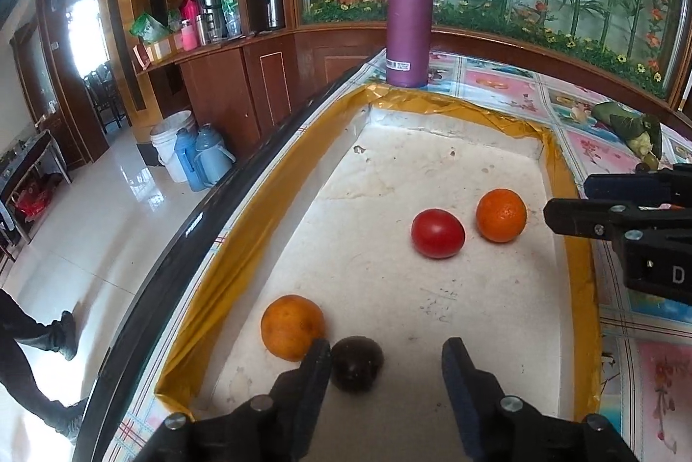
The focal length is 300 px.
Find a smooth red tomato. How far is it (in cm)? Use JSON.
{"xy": [437, 231], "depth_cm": 17.1}
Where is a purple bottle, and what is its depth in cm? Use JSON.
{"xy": [410, 60], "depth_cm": 34.4}
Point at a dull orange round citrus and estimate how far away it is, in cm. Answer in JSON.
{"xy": [500, 209], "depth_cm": 17.7}
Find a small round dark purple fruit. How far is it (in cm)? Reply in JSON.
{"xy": [358, 358], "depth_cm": 13.0}
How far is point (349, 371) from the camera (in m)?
0.13
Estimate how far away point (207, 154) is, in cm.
120.0
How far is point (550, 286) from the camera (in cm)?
17.4
